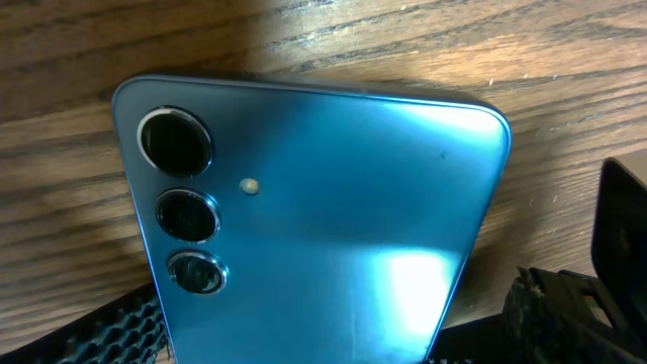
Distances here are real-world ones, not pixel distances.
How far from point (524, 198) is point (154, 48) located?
0.431 ft

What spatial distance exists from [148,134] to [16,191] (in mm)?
33

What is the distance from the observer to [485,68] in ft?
0.297

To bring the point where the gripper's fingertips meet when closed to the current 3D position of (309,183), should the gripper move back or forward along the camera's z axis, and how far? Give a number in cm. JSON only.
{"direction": "back", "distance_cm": 2.4}

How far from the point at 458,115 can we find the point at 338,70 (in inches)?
1.17

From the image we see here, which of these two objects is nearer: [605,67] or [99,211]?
[99,211]

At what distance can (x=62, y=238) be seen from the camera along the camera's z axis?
0.078m

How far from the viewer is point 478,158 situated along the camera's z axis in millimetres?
72

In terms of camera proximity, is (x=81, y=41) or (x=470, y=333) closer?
(x=81, y=41)

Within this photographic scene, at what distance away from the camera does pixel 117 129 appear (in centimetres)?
6.5

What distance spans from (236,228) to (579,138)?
124 mm

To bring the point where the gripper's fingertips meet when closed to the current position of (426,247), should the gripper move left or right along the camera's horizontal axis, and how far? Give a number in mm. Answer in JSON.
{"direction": "right", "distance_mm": 26}

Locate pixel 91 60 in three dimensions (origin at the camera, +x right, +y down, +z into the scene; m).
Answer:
(-0.045, -0.023, 0.062)

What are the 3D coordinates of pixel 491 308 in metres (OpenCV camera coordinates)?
(0.085, 0.064, 0.165)

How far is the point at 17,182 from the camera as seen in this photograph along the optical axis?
0.226 feet

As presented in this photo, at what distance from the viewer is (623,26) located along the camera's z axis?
9.8 cm

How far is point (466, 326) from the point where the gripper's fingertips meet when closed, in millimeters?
54

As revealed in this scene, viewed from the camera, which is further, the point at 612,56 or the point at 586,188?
the point at 586,188

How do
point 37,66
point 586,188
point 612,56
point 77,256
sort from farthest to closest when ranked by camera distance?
point 586,188, point 612,56, point 77,256, point 37,66

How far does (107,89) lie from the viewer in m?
0.065

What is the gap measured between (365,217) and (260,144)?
0.029 metres

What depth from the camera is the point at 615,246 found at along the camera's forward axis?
9.9 centimetres

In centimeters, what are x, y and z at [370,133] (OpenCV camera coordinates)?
(0.9, -1.0, 6.8)

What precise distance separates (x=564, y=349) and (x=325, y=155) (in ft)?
0.207

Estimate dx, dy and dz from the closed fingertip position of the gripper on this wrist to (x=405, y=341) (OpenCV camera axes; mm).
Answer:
(25, 14, 2)

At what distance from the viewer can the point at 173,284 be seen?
3.29 inches

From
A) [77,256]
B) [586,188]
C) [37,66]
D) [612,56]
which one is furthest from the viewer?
[586,188]
